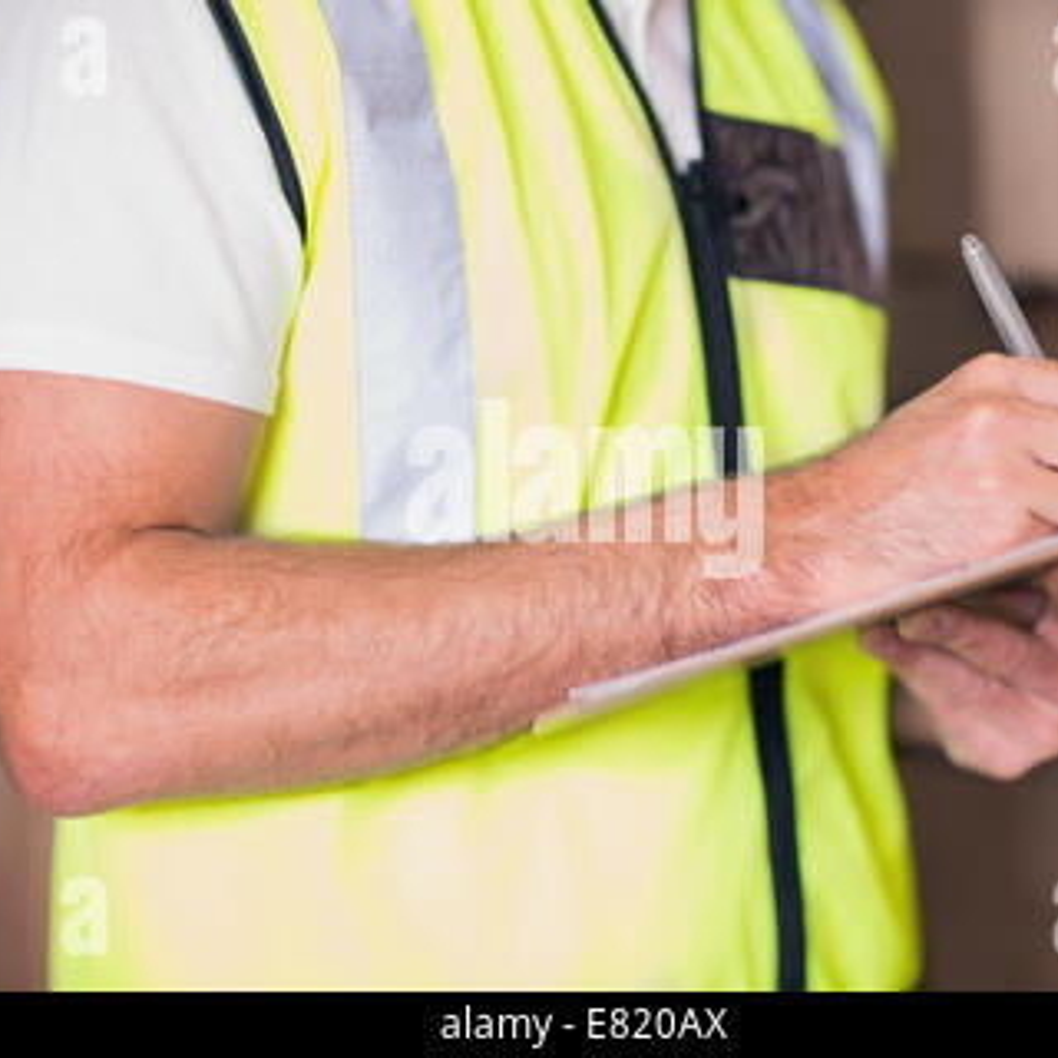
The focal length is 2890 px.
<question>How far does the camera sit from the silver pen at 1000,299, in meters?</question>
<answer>Approximately 0.981 meters.</answer>
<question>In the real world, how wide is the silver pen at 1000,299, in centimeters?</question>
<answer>About 1.1 centimeters.</answer>
